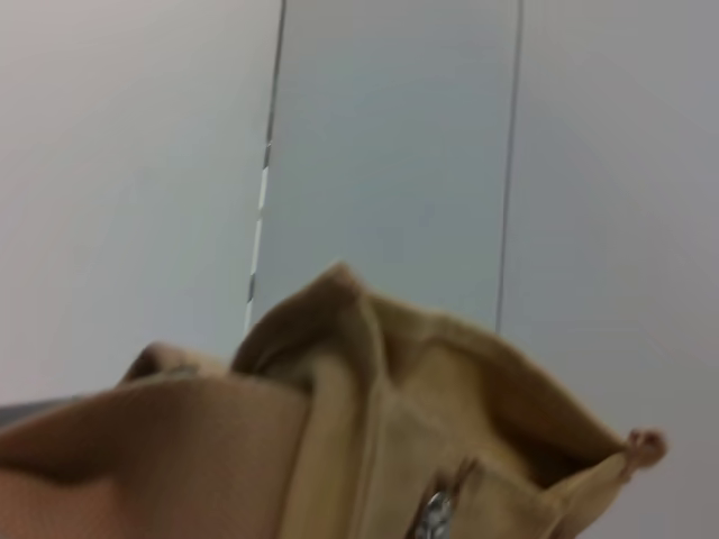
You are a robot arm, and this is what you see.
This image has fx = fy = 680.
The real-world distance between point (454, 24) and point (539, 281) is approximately 29.3 centimetres.
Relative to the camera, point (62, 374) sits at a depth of 72.9 centimetres.
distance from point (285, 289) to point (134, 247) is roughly 18.0 centimetres
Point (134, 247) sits 78.0 centimetres from the camera.
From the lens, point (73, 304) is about 73.5 centimetres away.
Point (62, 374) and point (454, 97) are 50.1 centimetres apart.
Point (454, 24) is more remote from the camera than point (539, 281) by 12.2 centimetres.
